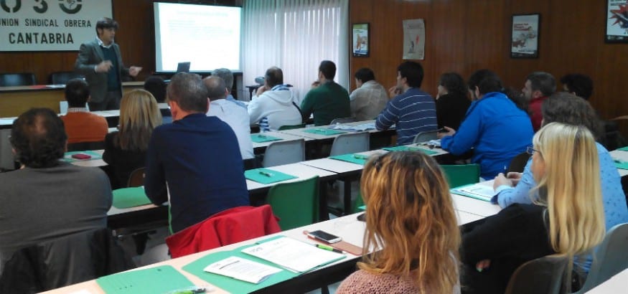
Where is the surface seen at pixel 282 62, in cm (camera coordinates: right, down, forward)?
(-55, -147, 1027)

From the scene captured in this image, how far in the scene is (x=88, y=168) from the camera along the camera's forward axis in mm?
2350

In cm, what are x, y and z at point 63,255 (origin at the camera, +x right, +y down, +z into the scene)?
(-89, 39, 210)

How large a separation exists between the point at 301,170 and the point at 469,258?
1.77 meters

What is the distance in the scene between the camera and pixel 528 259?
7.02 ft

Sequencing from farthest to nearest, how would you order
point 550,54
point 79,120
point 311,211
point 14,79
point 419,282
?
1. point 14,79
2. point 550,54
3. point 79,120
4. point 311,211
5. point 419,282

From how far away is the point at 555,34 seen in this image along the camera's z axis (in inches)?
259

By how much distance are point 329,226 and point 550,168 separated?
0.94 metres

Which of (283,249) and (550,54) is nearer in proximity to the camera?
(283,249)

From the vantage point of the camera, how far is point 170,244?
239 cm

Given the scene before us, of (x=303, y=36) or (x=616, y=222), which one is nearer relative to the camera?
(x=616, y=222)

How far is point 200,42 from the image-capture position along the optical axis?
10414 mm

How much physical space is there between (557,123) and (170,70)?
28.9 ft

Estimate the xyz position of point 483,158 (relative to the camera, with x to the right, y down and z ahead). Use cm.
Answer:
(127, 9, 443)

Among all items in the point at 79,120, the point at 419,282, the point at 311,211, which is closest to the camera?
the point at 419,282

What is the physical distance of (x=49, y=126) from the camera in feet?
7.64

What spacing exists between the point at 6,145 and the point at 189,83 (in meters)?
2.99

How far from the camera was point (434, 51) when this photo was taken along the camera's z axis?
7.84m

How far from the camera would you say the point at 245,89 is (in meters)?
11.2

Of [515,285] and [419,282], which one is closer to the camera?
[419,282]

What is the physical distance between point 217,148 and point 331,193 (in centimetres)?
351

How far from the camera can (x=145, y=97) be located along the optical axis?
12.9ft

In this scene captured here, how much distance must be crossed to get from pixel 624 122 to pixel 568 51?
3.18ft
